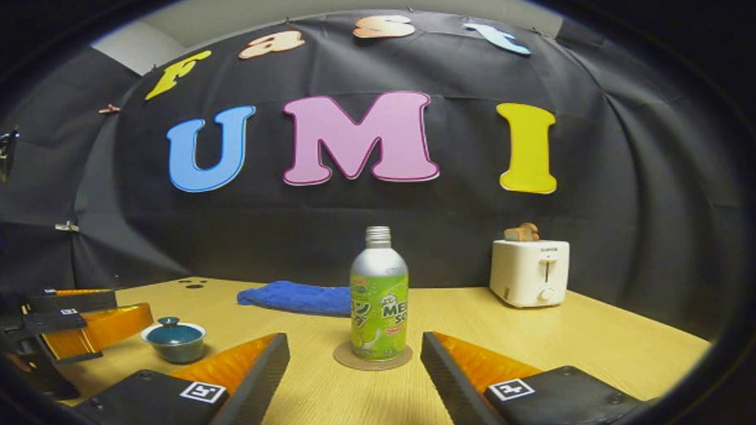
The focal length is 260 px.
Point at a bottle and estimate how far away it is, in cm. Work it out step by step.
Position in the image: (379, 287)
Opposite edges: (350, 293), (407, 293)
Size in the image = 407 - 350 = 57 px
Real size ~ 6.2 cm
Depth = focal length * real size / size in the image = 260 * 6.2 / 57 = 28.3 cm
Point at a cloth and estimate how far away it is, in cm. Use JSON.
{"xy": [287, 296], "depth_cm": 52.1}
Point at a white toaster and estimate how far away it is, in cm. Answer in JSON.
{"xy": [529, 263], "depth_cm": 41.6}
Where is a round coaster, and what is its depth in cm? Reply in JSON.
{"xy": [349, 360], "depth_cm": 28.9}
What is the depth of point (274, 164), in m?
0.602
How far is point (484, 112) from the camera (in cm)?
51.5
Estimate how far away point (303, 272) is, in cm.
65.9
